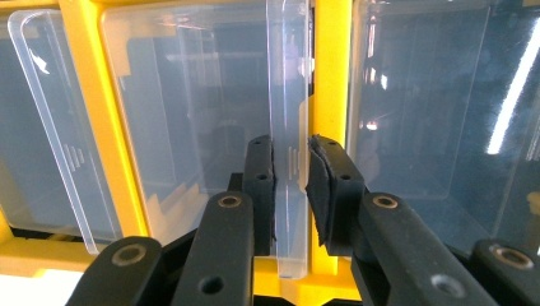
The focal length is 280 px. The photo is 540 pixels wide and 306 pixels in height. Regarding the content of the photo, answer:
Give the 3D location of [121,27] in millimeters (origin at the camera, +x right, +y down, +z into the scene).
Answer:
(-60, -52, 112)

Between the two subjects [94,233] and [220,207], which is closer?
[220,207]

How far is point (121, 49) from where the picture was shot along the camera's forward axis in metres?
0.115

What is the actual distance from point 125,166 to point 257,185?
7.6 cm

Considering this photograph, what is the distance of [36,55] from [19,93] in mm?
35

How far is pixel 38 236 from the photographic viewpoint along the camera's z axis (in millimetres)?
157

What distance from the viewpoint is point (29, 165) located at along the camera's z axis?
0.139m

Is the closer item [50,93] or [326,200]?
[326,200]

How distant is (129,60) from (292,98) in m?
0.078

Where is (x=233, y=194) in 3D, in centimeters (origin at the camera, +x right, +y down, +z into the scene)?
(-1.0, 1.2, 7.9)

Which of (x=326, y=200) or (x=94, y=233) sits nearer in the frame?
(x=326, y=200)

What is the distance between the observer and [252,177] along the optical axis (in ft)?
0.268

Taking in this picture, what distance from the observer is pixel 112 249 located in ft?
0.199

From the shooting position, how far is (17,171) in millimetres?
141

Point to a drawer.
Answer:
(191, 128)

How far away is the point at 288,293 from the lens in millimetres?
130

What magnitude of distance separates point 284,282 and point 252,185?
72 mm

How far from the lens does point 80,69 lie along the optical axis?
0.109 meters
